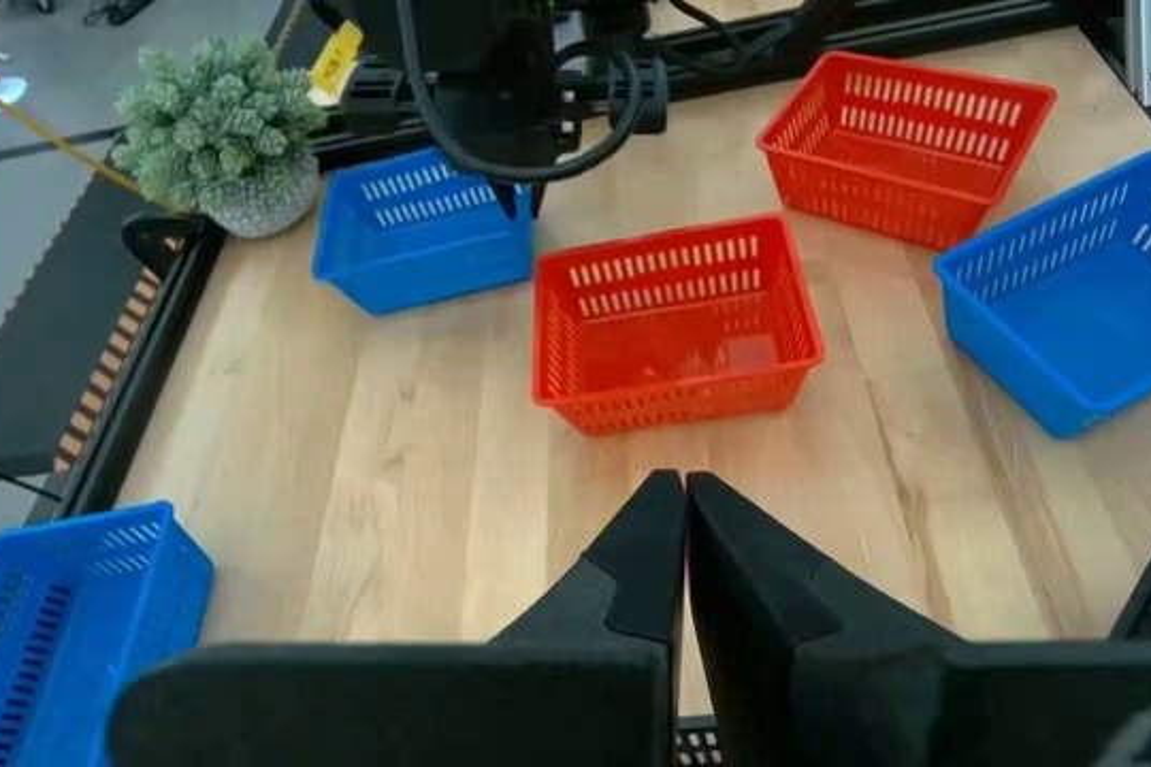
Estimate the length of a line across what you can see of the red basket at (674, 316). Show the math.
Physical span ≈ 11.5 cm
Edges: (658, 235), (685, 421)
Apparent span = √((685 − 658)² + (421 − 235)²) = 188 px
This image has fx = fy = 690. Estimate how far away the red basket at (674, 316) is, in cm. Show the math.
Depth = focal length × physical span ÷ apparent span = 690 × 11.5 ÷ 188 = 42.2 cm
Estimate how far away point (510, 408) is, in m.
0.43
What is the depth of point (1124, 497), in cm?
33.0
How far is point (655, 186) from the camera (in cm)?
52.4
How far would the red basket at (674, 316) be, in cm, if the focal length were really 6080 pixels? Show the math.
Depth = focal length × physical span ÷ apparent span = 6080 × 11.5 ÷ 188 = 371.9 cm
